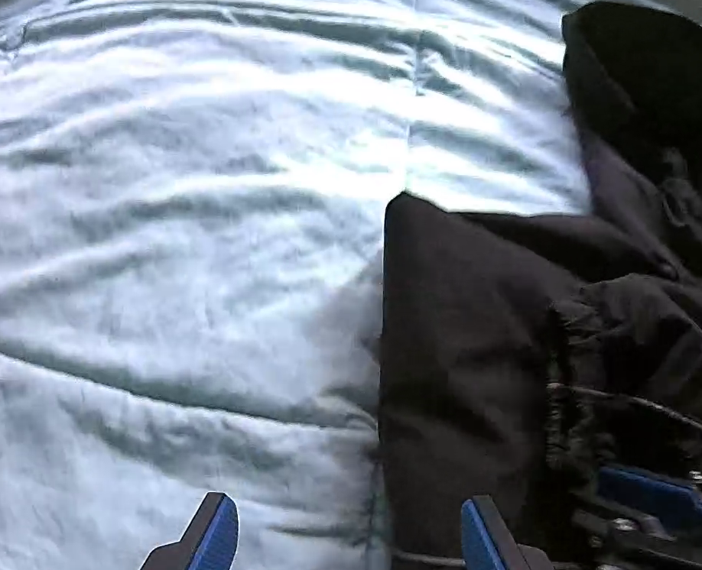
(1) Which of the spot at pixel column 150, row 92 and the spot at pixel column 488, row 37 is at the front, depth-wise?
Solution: the spot at pixel column 150, row 92
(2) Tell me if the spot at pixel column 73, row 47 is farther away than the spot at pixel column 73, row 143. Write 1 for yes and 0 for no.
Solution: 1
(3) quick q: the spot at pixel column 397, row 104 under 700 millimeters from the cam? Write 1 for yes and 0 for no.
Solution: 1
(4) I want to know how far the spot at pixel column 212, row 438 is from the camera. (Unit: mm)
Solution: roughly 188 millimeters
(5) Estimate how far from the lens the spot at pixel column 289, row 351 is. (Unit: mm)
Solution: roughly 210 millimeters
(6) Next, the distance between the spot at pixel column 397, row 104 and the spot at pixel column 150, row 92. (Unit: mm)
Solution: roughly 167 millimeters
